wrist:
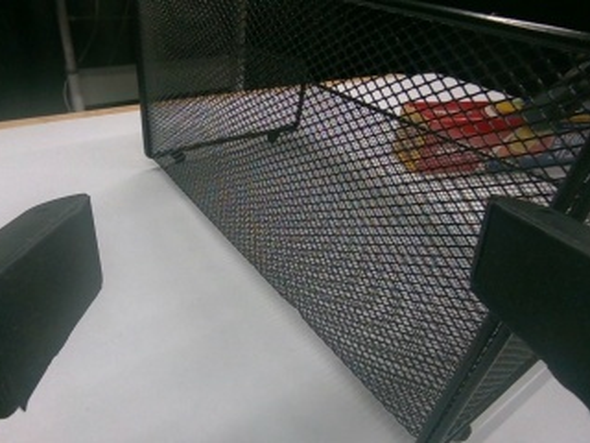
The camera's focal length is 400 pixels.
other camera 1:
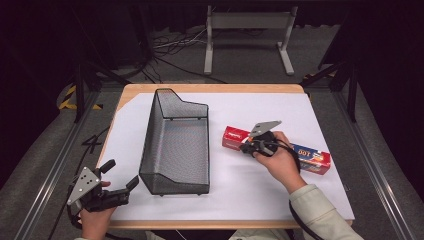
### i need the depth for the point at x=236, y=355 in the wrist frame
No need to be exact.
19 cm.

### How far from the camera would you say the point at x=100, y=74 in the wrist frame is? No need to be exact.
157 cm.

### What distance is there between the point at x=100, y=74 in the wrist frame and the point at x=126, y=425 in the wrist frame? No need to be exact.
173 cm.

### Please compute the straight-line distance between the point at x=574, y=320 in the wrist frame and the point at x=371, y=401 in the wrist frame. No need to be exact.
14 cm.

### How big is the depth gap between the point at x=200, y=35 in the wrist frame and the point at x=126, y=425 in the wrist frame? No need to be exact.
9 cm.

